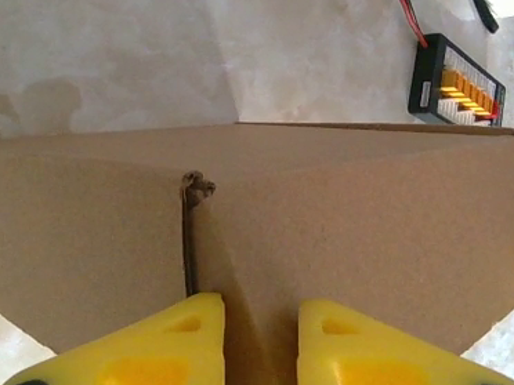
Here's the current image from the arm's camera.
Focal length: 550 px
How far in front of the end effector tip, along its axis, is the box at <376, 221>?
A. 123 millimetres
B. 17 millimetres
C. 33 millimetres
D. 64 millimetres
C.

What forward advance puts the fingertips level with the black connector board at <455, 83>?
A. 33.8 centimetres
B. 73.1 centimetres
A.

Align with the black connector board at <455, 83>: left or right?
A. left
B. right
B.

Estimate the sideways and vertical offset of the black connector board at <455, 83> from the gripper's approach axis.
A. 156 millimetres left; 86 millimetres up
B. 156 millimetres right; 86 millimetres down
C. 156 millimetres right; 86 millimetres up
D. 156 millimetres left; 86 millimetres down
B.

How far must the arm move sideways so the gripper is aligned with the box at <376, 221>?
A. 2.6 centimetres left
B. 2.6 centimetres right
B.

